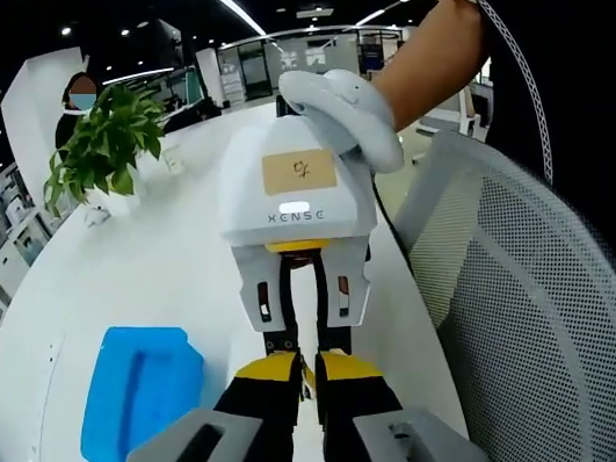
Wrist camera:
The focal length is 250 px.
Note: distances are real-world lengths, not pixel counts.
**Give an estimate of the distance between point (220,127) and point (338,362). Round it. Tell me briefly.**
The distance of point (220,127) from point (338,362) is about 129 cm.

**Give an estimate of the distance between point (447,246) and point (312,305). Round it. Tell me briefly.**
The distance of point (447,246) from point (312,305) is about 18 cm.

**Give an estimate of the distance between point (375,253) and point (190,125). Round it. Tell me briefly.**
The distance of point (375,253) from point (190,125) is about 167 cm.

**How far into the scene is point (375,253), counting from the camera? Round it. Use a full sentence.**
The distance from the camera to point (375,253) comes out to 31 cm.

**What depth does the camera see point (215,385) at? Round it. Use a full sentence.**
In this image, the depth of point (215,385) is roughly 19 cm.

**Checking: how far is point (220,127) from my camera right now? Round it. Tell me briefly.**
The z-distance from the camera to point (220,127) is 114 cm.

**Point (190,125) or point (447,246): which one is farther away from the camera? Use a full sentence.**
Of point (190,125) and point (447,246), the more distant from the viewpoint is point (190,125).

